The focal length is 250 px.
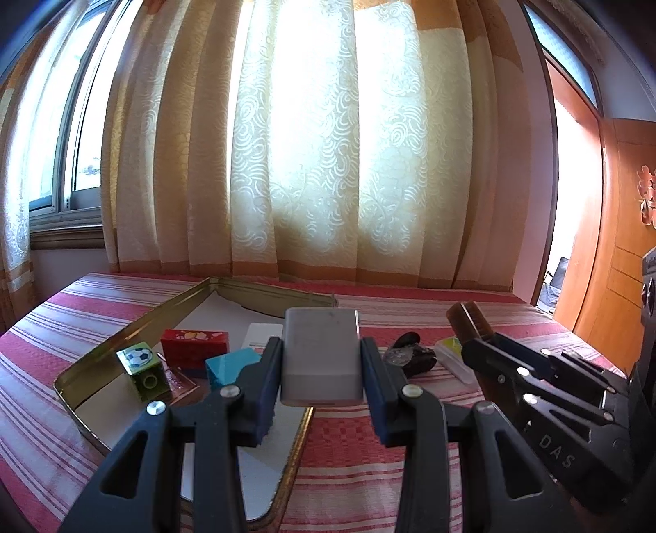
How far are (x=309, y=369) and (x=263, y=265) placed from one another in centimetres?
40.2

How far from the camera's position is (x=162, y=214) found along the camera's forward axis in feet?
1.344

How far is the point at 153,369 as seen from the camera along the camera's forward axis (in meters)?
0.154

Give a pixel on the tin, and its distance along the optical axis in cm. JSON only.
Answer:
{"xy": [122, 334], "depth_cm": 18.8}

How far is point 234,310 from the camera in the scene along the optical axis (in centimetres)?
34.7

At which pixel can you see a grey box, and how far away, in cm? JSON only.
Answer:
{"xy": [321, 361], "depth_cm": 10.8}

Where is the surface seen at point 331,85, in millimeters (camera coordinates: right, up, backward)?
(20, 360, -360)

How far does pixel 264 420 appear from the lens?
7.4 centimetres

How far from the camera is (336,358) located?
10.9 centimetres

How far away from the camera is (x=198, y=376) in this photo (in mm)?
209

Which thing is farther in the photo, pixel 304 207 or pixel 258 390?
pixel 304 207

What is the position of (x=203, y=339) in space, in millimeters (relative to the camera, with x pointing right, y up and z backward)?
(-103, -51, -198)

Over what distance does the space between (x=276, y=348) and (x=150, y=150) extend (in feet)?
1.583

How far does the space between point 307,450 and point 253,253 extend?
1.237 ft

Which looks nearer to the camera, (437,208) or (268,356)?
(268,356)

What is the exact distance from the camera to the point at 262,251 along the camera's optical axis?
1.546ft

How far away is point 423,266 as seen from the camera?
549 mm

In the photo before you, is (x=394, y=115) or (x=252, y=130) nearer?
(x=252, y=130)

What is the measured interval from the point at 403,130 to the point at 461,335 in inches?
16.75
